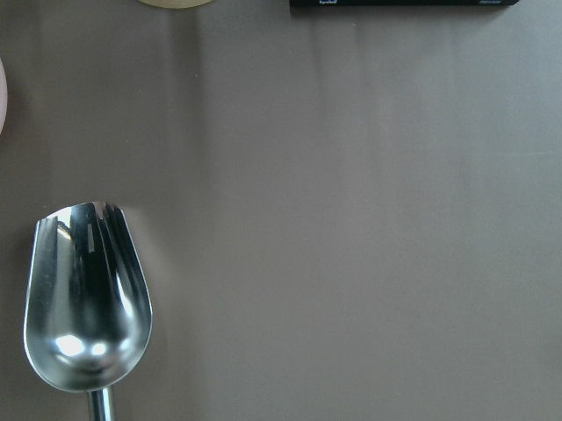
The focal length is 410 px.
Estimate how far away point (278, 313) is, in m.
0.356
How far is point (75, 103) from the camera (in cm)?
35.0
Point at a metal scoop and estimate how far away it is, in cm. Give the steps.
Location: (89, 311)
Edges: (82, 391), (98, 202)
Size in the image = √((98 − 82)² + (391 − 202)²) = 190 px
Actual size ≈ 14.7 cm
Depth = focal length × actual size / size in the image = 410 × 14.7 / 190 = 31.7 cm
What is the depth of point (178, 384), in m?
0.349
